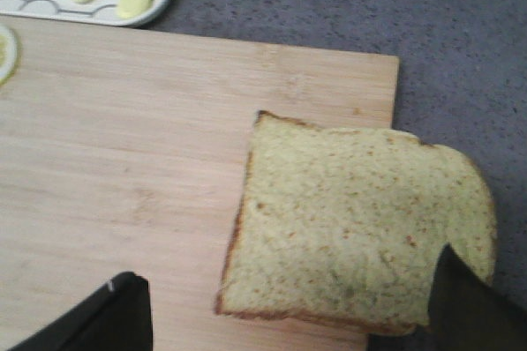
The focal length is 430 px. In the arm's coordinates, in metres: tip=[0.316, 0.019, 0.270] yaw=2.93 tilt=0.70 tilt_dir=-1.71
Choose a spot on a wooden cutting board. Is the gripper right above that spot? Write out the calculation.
Wooden cutting board: at (126, 124)
Where the gripper would land: (305, 317)
Gap right in the picture ≈ -0.111 m
Gap up in the picture ≈ 0.123 m
Picture right, in the arm's axes = (cos(yaw), sin(yaw)) = (cos(2.93), sin(2.93)) = (-0.978, 0.210)
Picture up, in the arm's axes = (-sin(yaw), cos(yaw)) = (-0.210, -0.978)
Move = gap right × picture right + gap up × picture up = -0.111 × (-0.978, 0.210) + 0.123 × (-0.210, -0.978) = (0.083, -0.144) m
Target = tip + move = (0.316, 0.019) + (0.083, -0.144) = (0.399, -0.125) m
Distance to move = √(0.083² + (-0.144)²) = 0.166 m
Lined up (within 0.02 m)? 0.166 ≥ 0.02, so no
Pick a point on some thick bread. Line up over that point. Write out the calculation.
Thick bread: at (348, 217)
Where the gripper would land: (305, 317)
Gap right in the picture ≈ 0.026 m
Gap up in the picture ≈ 0.054 m
Picture right, in the arm's axes = (cos(yaw), sin(yaw)) = (cos(2.93), sin(2.93)) = (-0.978, 0.210)
Picture up, in the arm's axes = (-sin(yaw), cos(yaw)) = (-0.210, -0.978)
Move = gap right × picture right + gap up × picture up = 0.026 × (-0.978, 0.210) + 0.054 × (-0.210, -0.978) = (-0.037, -0.047) m
Target = tip + move = (0.316, 0.019) + (-0.037, -0.047) = (0.279, -0.028) m
Distance to move = √((-0.037)² + (-0.047)²) = 0.060 m
Lined up to begin with (within 0.02 m)? 0.060 ≥ 0.02, so no
